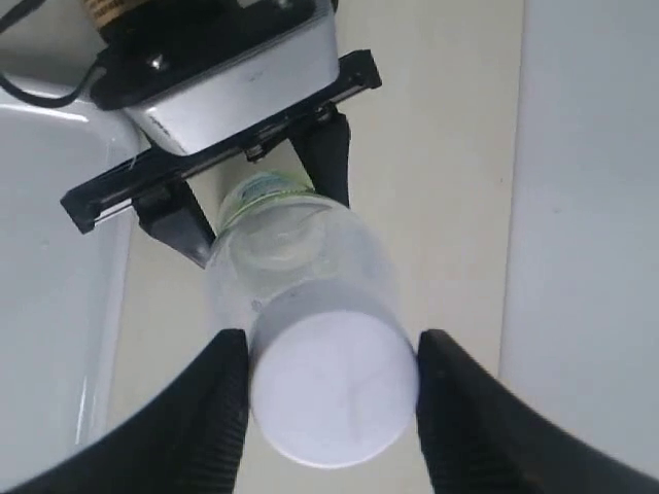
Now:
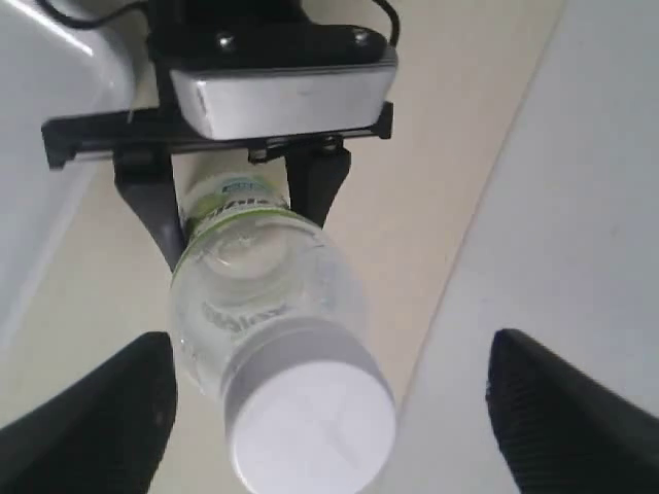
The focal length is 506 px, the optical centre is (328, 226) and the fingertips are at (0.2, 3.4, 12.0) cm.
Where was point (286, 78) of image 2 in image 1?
[225, 72]
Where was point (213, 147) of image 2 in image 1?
[218, 160]
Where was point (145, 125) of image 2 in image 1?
[147, 164]
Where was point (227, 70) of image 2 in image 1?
[171, 86]
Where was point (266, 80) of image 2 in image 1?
[207, 82]
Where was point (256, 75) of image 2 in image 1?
[198, 81]
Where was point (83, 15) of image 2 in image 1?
[67, 91]
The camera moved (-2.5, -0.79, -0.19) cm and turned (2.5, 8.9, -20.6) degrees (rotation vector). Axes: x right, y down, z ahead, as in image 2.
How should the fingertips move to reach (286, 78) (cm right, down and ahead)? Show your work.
Match in image 1: (225, 72)
Lens distortion: small
With the camera's turn undone = (225, 72) rotated by (-2.5, -8.9, 20.6) degrees = (203, 49)
Disparity in x = 203 - 286 = -83 px
Pixels from centre = 203 - 328 = -125 px
Depth = (focal length · move right - pixels from centre · move ahead) / disparity = (506 · (-2.5) - (-125) · (-0.19)) / (-83) = (-1265 - 23.75) / (-83) = -1288.75 / (-83) = 15.5 cm
Right of the camera = (x - centre x) · depth / focal length = (286 - 328) · 15.5 / 506 = -1.3 cm
Down from the camera = (y - centre y) · depth / focal length = (78 - 226) · 15.5 / 506 = -4.5 cm
Offset = (right, down, depth) - fingertips = (-1.3, -4.5, 15.5) - (0.2, 3.4, 12.0) = (-1.5, -7.9, 3.5) cm
Between the fingers? no
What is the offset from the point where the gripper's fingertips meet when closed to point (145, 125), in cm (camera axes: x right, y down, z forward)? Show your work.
Match in image 1: (147, 164)
Lens distortion: small
With the camera's turn undone = (147, 164) rotated by (-2.5, -8.9, 20.6) degrees = (88, 105)
Disparity in x = 88 - 145 = -57 px
Pixels from centre = 88 - 328 = -240 px
Depth = (focal length · move right - pixels from centre · move ahead) / disparity = (506 · (-2.5) - (-240) · (-0.19)) / (-57) = (-1265 - 45.6) / (-57) = -1310.6 / (-57) = 23.0 cm
Right of the camera = (x - centre x) · depth / focal length = (145 - 328) · 23.0 / 506 = -8.3 cm
Down from the camera = (y - centre y) · depth / focal length = (125 - 226) · 23.0 / 506 = -4.6 cm
Offset = (right, down, depth) - fingertips = (-8.3, -4.6, 23.0) - (0.2, 3.4, 12.0) = (-8.5, -8.0, 11.0) cm
Between the fingers? no
